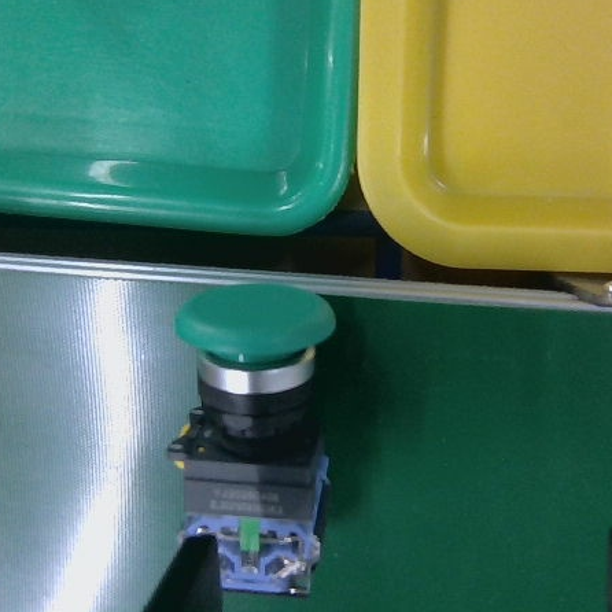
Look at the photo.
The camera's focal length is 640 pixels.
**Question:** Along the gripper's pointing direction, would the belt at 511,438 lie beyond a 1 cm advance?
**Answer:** yes

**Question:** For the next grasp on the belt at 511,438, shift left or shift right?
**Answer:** right

